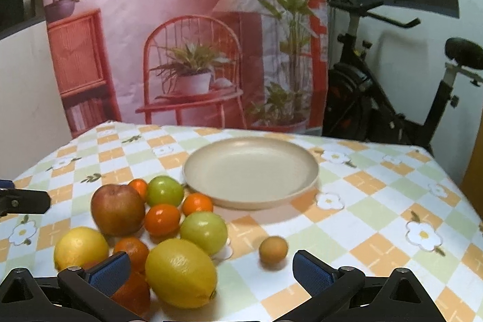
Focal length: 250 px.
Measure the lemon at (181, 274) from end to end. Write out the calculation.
Real span: about 6.1 cm
Endpoints: (160, 243), (203, 306)
Span in pixels = sqrt((203 - 160)^2 + (306 - 243)^2) = 76 px
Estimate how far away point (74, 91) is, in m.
0.79
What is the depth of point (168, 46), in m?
0.84
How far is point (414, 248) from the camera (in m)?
0.22
